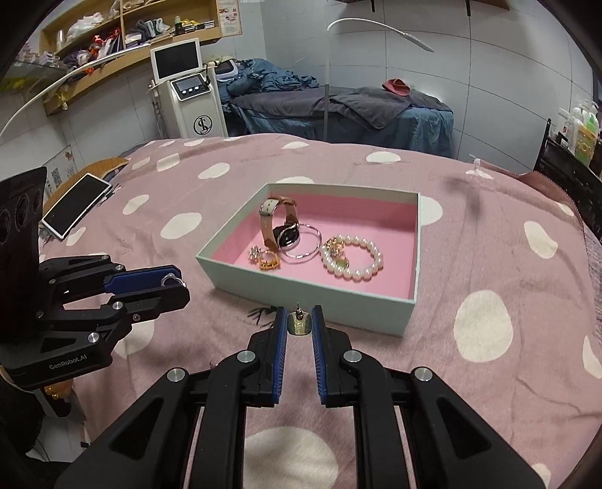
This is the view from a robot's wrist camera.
Roughly how far is the small gold earring near x=299, y=324 from the surface at x=474, y=272 in the actual scene, in centimetres? Write numbers in words.
nineteen centimetres

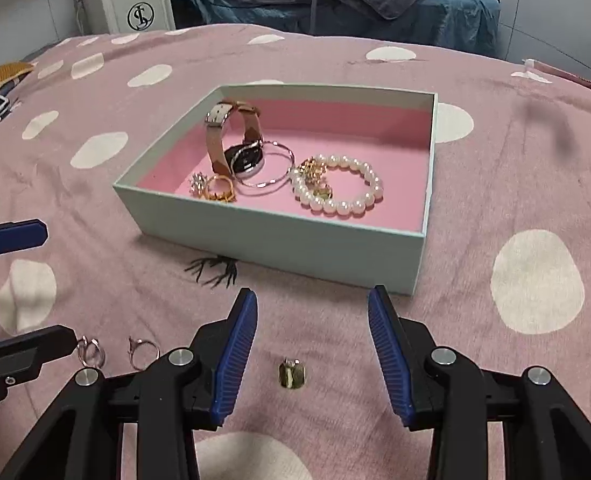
Roughly how far is the pale green box near x=283, y=235 from the watch near x=243, y=154 in the actual scene, in centimetres? Write numbers in words.
twelve centimetres

